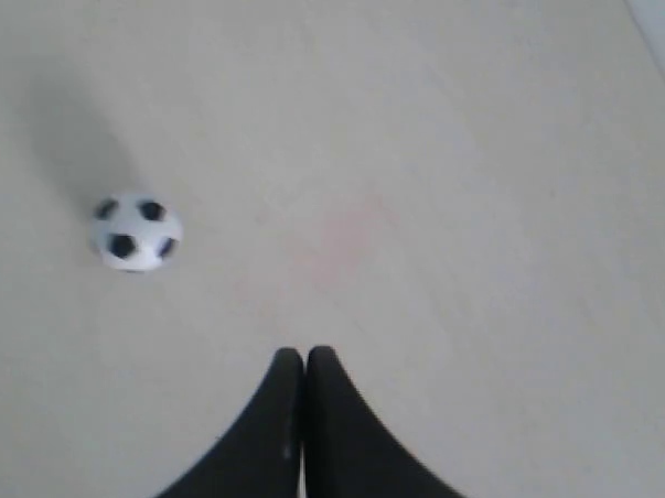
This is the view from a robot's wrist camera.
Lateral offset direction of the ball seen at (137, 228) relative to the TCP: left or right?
Left.
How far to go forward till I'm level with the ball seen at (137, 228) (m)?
Around 0.100 m.
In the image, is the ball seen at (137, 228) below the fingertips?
No.
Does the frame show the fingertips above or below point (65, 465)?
Above.
